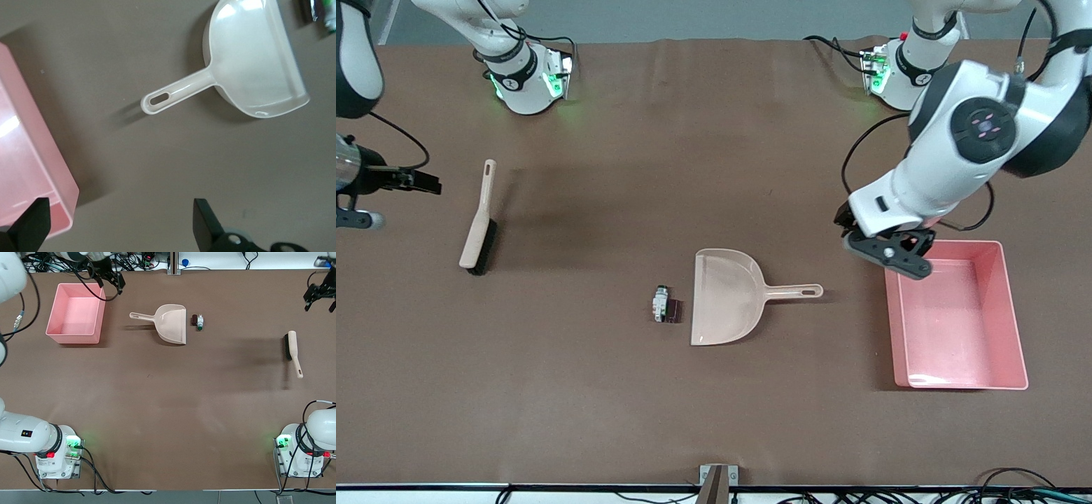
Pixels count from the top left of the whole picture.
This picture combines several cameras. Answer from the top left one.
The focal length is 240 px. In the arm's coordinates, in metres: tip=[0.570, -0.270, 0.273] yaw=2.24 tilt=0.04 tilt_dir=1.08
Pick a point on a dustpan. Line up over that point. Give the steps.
Dustpan: at (254, 61)
Where the gripper would land: (128, 135)
Offset right in the image ≈ 0.224 m
Offset up in the image ≈ 0.129 m
Image right, in the arm's axes = (cos(yaw), sin(yaw)) = (cos(2.24), sin(2.24)) = (-0.620, 0.784)
Image up, in the arm's axes = (-sin(yaw), cos(yaw)) = (-0.784, -0.620)
Move = offset right · image right + offset up · image up = 0.224 · (-0.620, 0.784) + 0.129 · (-0.784, -0.620) = (-0.240, 0.096) m
New position = tip + move = (0.570, -0.270) + (-0.240, 0.096) = (0.330, -0.174) m
Length of the move = √((-0.240)² + 0.096²) = 0.258 m
Already lined up (within 0.02 m)? 0.258 ≥ 0.02, so no
